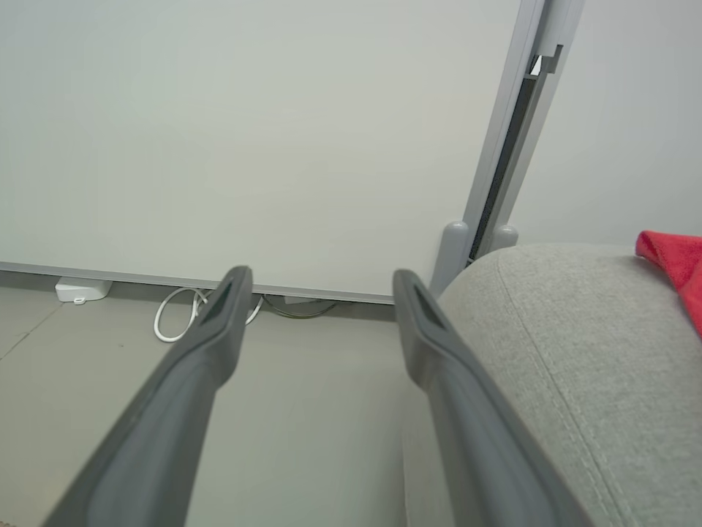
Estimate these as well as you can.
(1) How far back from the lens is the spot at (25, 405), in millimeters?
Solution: 487 mm from the camera.
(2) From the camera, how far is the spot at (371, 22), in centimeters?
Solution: It's about 45.2 cm away.
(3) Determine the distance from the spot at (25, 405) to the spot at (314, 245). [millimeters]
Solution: ~509 mm
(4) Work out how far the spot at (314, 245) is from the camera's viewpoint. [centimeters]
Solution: The spot at (314, 245) sits about 62.7 cm away.
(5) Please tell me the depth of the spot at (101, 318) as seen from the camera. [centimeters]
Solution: It's roughly 65.4 cm from the lens.
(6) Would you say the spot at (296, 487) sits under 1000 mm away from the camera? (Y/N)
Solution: Y.
